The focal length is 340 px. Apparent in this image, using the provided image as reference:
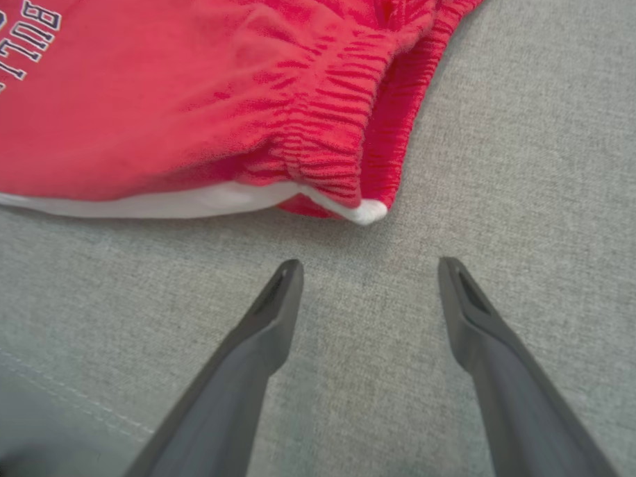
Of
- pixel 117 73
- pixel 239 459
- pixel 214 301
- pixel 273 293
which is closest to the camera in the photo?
pixel 239 459

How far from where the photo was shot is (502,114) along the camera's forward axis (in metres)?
0.122

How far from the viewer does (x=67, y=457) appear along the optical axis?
0.128 meters

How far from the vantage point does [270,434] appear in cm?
10.3

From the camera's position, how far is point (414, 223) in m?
0.111

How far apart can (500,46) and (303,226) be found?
115 millimetres

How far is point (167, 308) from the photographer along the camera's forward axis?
12.3 centimetres

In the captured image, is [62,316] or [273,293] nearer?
[273,293]

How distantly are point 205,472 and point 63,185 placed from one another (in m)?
0.111

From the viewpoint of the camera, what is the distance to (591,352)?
3.35 inches

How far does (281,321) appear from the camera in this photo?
0.270 ft

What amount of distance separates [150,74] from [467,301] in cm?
16.0

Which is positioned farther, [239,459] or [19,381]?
[19,381]

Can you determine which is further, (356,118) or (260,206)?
(260,206)

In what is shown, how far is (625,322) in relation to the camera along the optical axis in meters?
0.086

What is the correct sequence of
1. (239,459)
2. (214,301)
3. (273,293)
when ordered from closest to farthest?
(239,459) < (273,293) < (214,301)

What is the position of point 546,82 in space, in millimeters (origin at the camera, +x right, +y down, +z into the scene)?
(90, -62, 125)

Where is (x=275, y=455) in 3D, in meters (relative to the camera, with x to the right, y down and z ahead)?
(-0.012, 0.064, 0.102)

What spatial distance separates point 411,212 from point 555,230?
46 mm

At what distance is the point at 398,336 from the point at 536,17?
0.157 m

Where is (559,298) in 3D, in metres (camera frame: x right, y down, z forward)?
(0.071, 0.018, 0.092)

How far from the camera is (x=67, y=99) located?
16.4 centimetres

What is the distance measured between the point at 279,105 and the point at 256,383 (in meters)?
0.066
